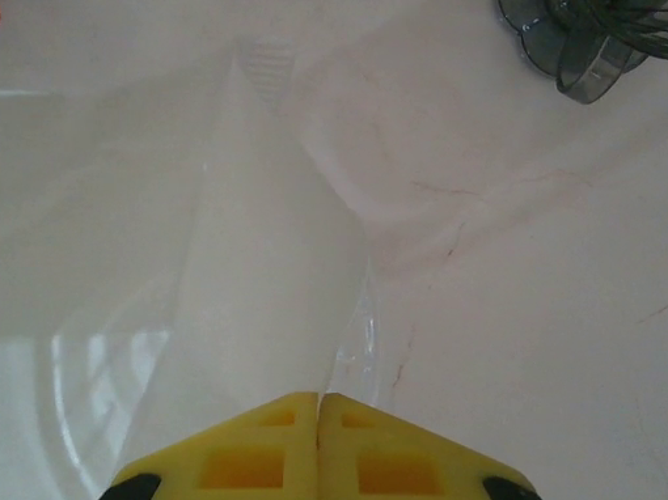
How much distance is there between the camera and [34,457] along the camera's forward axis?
0.29 meters

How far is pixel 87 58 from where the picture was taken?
262mm

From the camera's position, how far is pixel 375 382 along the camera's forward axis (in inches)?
11.88

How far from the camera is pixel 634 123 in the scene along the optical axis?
0.29m

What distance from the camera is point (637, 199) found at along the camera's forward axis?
298 mm

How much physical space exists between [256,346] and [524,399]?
162mm

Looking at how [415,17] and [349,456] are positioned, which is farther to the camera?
[415,17]

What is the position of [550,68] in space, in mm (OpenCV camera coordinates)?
(115, -96, 273)

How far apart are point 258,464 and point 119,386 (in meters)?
0.25

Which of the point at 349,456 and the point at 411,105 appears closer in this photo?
the point at 349,456

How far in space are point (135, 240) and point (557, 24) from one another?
0.826ft

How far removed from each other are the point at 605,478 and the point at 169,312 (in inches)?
11.08

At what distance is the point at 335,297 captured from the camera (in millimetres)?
295

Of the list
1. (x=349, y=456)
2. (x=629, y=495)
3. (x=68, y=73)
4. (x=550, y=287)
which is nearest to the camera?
(x=349, y=456)

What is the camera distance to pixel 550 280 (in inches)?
11.86

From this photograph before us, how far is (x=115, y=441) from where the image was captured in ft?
0.97

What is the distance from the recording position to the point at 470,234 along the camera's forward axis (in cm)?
29.4

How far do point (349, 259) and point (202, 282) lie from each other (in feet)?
0.27

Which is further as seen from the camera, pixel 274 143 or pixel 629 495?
pixel 629 495

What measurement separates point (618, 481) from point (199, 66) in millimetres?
348

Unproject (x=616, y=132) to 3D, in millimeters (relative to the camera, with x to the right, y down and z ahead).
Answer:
(158, -66, 291)

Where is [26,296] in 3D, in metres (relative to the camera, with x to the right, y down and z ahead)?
(-0.171, 0.026, 0.278)

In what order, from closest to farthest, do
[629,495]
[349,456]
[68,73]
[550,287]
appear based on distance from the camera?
1. [349,456]
2. [68,73]
3. [550,287]
4. [629,495]
